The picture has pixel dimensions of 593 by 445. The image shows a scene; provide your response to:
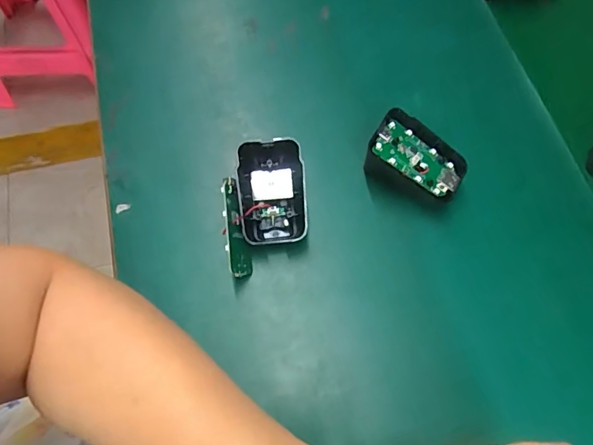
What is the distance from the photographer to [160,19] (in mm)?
414

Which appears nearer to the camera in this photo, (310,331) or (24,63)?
(310,331)

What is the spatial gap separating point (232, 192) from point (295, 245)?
58 mm

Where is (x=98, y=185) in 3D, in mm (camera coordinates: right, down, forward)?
(-516, -96, 1223)

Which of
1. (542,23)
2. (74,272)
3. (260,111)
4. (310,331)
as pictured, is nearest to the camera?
(74,272)

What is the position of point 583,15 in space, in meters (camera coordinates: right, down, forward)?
(0.760, -0.549, 1.230)

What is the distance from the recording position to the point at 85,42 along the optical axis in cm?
111.7

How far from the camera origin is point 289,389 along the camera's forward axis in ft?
0.948

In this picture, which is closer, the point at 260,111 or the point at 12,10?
the point at 260,111

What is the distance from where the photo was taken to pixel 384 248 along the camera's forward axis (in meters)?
0.329

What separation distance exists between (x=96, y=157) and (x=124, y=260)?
3.317ft

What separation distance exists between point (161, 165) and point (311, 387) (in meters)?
0.196

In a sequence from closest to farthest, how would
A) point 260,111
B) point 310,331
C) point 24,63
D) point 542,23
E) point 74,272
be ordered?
point 74,272, point 310,331, point 260,111, point 24,63, point 542,23

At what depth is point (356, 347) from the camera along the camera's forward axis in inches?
11.73

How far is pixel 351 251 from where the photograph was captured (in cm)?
32.8

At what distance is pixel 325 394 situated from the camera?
28.7 centimetres

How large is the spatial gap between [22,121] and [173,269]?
4.304 feet

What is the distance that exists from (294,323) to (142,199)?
0.469 feet

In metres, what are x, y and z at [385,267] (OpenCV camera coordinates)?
(0.061, 0.031, 0.322)

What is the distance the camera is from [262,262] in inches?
12.67

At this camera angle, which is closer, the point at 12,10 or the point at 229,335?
the point at 229,335

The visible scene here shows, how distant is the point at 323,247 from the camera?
329mm

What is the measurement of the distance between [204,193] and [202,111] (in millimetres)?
75
